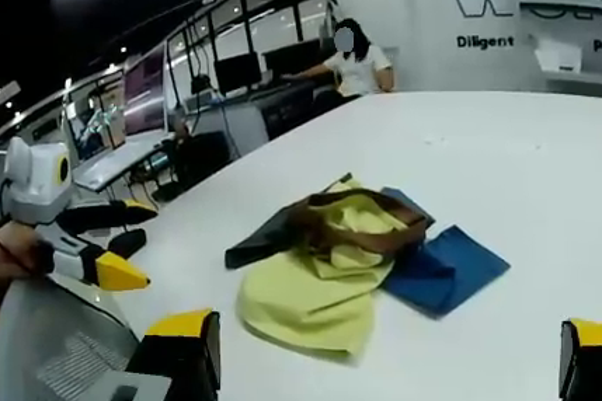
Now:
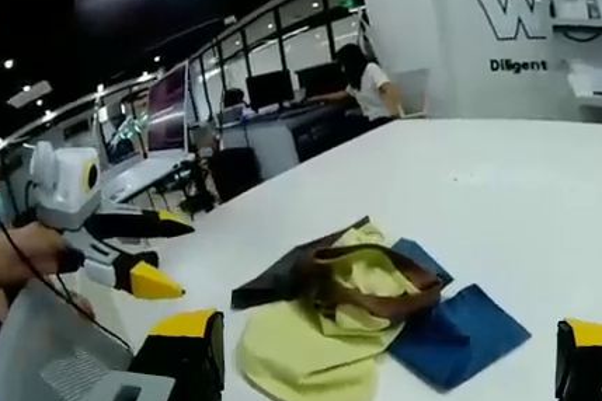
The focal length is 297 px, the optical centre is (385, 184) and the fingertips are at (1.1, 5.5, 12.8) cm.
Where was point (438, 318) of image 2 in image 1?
[424, 255]
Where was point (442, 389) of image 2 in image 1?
[435, 314]
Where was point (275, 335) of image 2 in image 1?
[274, 281]
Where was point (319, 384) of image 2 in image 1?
[319, 322]
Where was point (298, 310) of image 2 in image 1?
[293, 259]
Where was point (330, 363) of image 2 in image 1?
[329, 301]
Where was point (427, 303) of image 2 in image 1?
[414, 239]
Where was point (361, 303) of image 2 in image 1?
[355, 241]
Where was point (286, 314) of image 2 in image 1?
[283, 263]
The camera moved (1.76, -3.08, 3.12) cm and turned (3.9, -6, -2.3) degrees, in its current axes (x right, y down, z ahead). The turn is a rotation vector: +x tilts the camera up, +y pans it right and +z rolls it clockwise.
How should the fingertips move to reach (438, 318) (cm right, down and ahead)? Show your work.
In image 1: (424, 255)
Lens distortion: too large to triangulate
Depth by eye: about 25.0 cm
Right of the camera: about 4.8 cm
Down from the camera: about 12.4 cm
From the fingertips = (right, down, depth) - fingertips = (4.8, 12.4, 25.0) - (1.1, 5.5, 12.8) = (3.7, 6.9, 12.2) cm
Between the fingers? no
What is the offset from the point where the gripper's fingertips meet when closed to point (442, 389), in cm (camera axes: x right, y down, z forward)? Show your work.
In image 1: (435, 314)
Lens distortion: too large to triangulate
Depth by eye: about 19.2 cm
Right of the camera: about 4.5 cm
Down from the camera: about 16.3 cm
From the fingertips = (right, down, depth) - fingertips = (4.5, 16.3, 19.2) - (1.1, 5.5, 12.8) = (3.4, 10.8, 6.4) cm
Between the fingers? no
